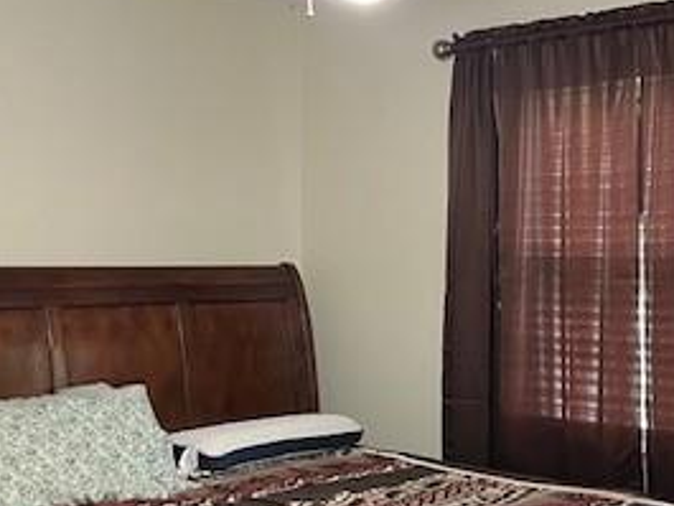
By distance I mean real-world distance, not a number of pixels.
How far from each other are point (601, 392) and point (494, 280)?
55 cm

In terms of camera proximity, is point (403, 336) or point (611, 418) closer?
point (611, 418)

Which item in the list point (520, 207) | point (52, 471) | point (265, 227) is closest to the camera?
point (52, 471)

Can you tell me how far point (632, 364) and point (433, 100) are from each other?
1253mm

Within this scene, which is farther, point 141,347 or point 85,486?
point 141,347

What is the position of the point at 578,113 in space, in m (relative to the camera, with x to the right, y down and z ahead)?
(0.77, -0.44, 3.74)

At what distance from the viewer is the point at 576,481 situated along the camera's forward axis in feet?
12.1

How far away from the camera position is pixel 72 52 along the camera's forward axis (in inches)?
160

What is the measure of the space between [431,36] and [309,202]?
87 centimetres

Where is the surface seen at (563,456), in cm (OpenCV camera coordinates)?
(73, 66, 376)

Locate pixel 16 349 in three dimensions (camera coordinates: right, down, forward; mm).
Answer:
(-999, 303, 3718)

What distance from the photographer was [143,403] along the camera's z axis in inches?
143

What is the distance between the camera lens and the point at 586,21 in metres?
3.73

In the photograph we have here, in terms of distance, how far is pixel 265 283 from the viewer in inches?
175

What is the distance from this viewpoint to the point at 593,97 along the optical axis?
370 centimetres

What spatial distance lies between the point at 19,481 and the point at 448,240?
1697mm

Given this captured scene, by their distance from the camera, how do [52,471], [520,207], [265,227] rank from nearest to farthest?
[52,471] < [520,207] < [265,227]

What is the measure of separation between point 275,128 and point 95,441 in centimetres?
175

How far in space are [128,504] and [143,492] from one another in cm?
9

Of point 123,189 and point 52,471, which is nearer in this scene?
point 52,471

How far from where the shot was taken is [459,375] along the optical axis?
159 inches

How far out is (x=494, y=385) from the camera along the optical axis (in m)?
3.95

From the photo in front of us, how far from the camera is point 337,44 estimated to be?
4.64 meters
